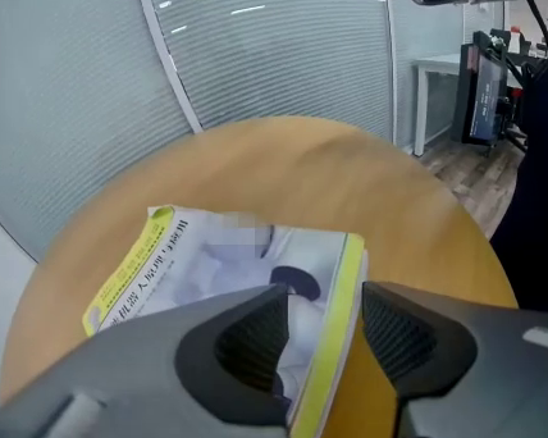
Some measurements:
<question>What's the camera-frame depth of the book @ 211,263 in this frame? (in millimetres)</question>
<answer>185</answer>
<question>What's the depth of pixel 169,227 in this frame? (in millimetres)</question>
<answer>231</answer>
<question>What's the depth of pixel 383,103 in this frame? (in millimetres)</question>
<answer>907</answer>
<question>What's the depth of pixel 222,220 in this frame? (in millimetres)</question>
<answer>214</answer>
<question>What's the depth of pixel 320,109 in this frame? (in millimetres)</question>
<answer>822</answer>
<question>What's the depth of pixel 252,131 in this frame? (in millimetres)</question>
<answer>428</answer>
